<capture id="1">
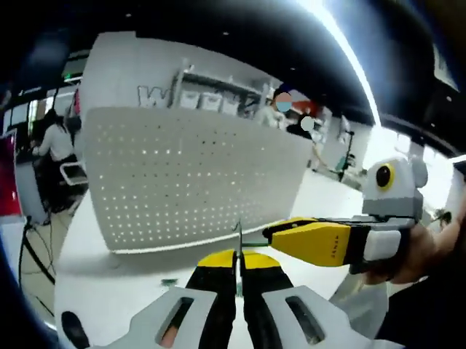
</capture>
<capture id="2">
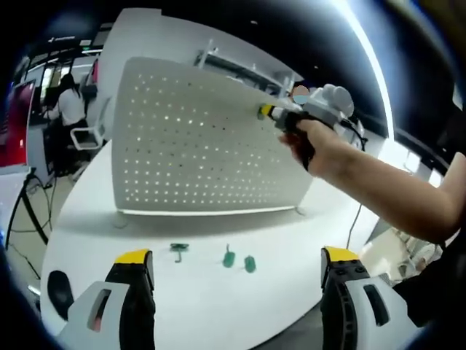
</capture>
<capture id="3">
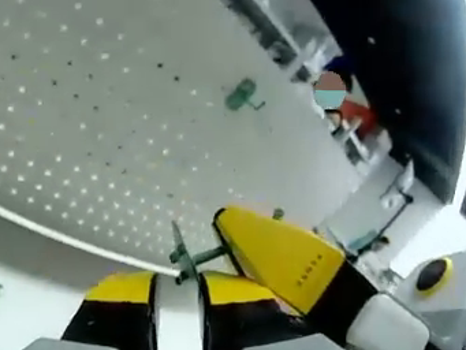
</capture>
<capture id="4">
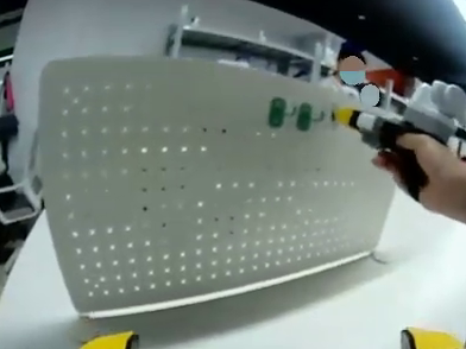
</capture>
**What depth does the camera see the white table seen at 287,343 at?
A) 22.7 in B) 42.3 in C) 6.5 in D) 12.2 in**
D)

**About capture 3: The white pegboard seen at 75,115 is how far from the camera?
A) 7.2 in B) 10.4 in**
B)

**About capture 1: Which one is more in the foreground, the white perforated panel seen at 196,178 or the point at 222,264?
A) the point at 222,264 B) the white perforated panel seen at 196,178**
A)

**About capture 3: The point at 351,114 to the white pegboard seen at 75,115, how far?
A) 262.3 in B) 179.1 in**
B)

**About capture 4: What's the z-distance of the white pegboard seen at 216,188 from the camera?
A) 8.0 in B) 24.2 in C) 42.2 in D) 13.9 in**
D)

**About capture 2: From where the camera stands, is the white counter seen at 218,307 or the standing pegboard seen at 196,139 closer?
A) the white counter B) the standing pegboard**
A)

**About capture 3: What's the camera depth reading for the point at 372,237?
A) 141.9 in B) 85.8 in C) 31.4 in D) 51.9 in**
B)

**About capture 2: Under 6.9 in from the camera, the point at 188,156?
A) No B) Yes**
A)

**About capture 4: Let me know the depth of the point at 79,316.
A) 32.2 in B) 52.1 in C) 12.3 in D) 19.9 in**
C)

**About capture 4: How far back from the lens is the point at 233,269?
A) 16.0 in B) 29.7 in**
A)

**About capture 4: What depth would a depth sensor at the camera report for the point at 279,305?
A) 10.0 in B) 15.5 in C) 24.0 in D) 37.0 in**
B)

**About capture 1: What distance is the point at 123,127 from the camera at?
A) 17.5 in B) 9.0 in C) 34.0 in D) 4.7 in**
B)

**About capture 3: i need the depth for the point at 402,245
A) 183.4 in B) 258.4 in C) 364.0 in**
A)

